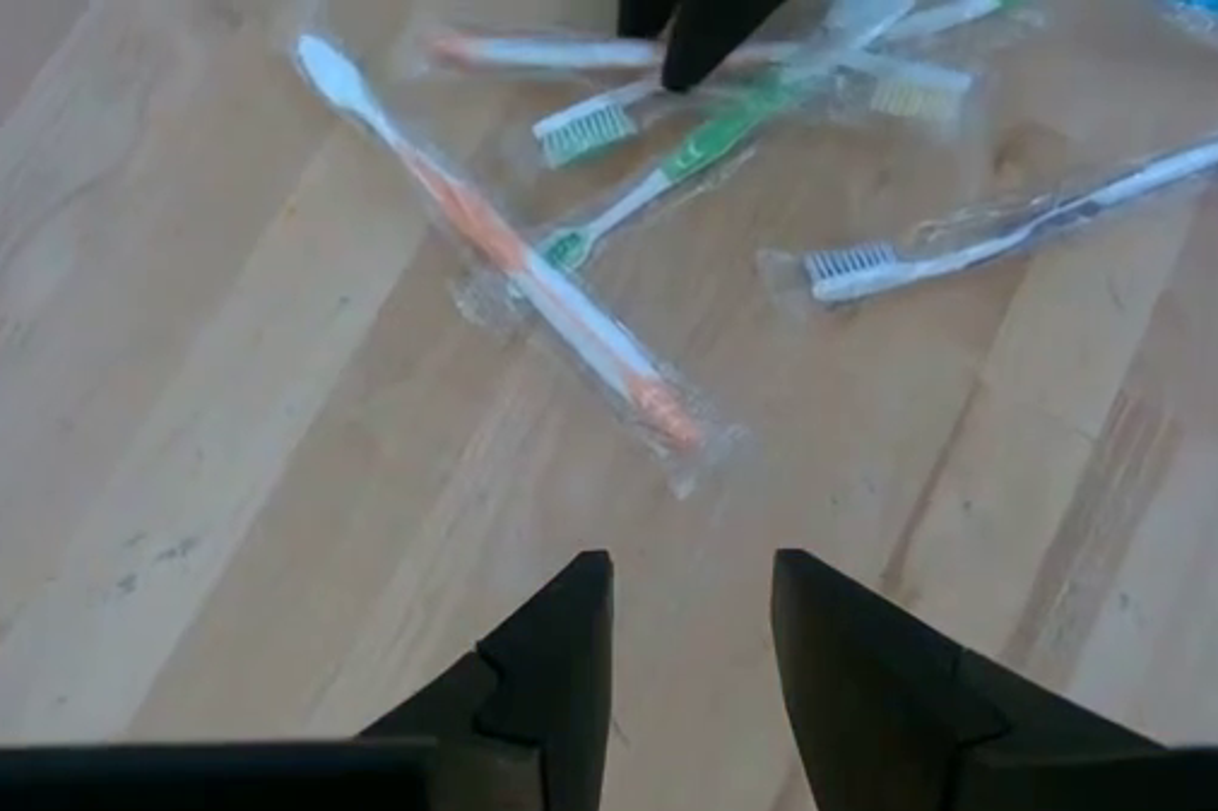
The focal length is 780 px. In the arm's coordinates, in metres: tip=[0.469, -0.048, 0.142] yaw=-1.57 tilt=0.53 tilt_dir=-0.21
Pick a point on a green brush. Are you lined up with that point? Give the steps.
Green brush: at (667, 164)
Going straight down, the gripper lands at: (596, 577)
Gap right in the picture ~ 0.024 m
Gap up in the picture ~ 0.140 m
Picture right, in the arm's axes = (cos(yaw), sin(yaw)) = (cos(-1.57), sin(-1.57)) = (0.001, -1.000)
Picture up, in the arm's axes = (-sin(yaw), cos(yaw)) = (1.000, 0.001)
Move = gap right * picture right + gap up * picture up = 0.024 * (0.001, -1.000) + 0.140 * (1.000, 0.001) = (0.140, -0.024) m
Target = tip + move = (0.469, -0.048) + (0.140, -0.024) = (0.609, -0.072) m
Length of the move = sqrt(0.140**2 + (-0.024)**2) = 0.142 m
Lined up (within 0.02 m)? 0.142 >= 0.02, so no
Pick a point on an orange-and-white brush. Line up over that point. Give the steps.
Orange-and-white brush: at (501, 253)
Going straight down, the gripper lands at: (596, 577)
Gap right in the picture ~ -0.032 m
Gap up in the picture ~ 0.107 m
Picture right, in the arm's axes = (cos(yaw), sin(yaw)) = (cos(-1.57), sin(-1.57)) = (0.001, -1.000)
Picture up, in the arm's axes = (-sin(yaw), cos(yaw)) = (1.000, 0.001)
Move = gap right * picture right + gap up * picture up = -0.032 * (0.001, -1.000) + 0.107 * (1.000, 0.001) = (0.107, 0.032) m
Target = tip + move = (0.469, -0.048) + (0.107, 0.032) = (0.576, -0.016) m
Length of the move = sqrt(0.107**2 + 0.032**2) = 0.112 m
Lined up to begin with (within 0.02 m)? 0.112 >= 0.02, so no
